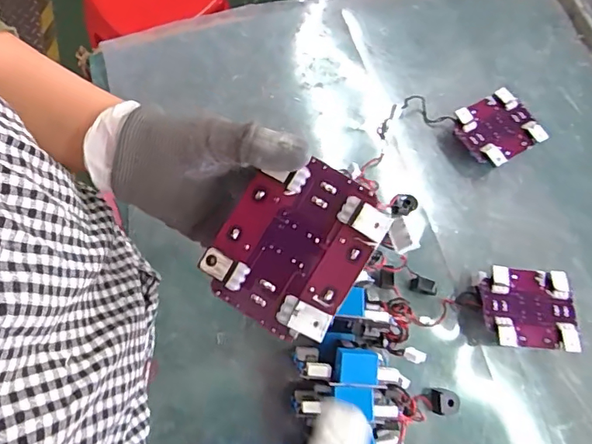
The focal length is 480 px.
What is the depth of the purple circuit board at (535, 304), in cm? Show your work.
Endpoints: (480, 309), (575, 309)
Physical size ~ 10.2 cm
Apparent size = 575 - 480 = 95 px
Distance = focal length * physical size / apparent size = 480 * 10.2 / 95 = 51.5 cm
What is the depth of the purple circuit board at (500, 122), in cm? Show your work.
Endpoints: (463, 146), (528, 110)
Physical size ~ 9.5 cm
Apparent size = sqrt((528 - 463)**2 + (146 - 110)**2) = 74 px
Distance = focal length * physical size / apparent size = 480 * 9.5 / 74 = 61.6 cm
